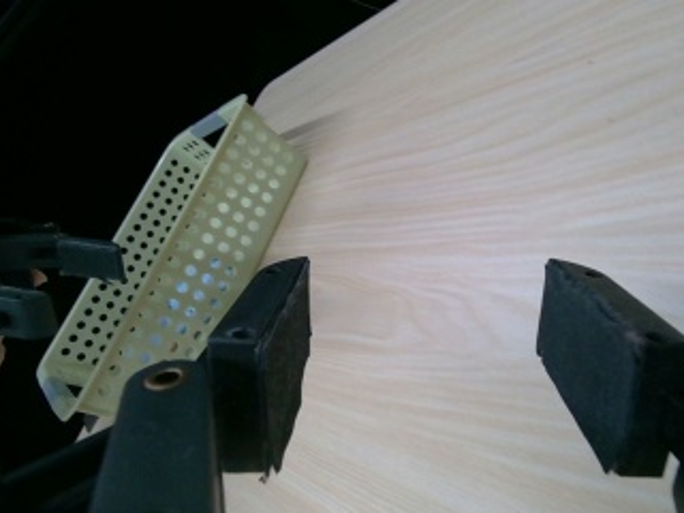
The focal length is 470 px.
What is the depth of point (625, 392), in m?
0.071
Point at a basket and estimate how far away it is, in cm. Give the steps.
Position in the image: (201, 219)
Edges: (90, 414), (262, 123)
Size in pixels = √((262 - 90)² + (414 - 123)²) = 338 px
Real size ≈ 26.9 cm
Depth = focal length · real size / size in pixels = 470 · 26.9 / 338 = 37.4 cm
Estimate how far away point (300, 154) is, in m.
0.450
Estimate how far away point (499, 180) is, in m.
0.257
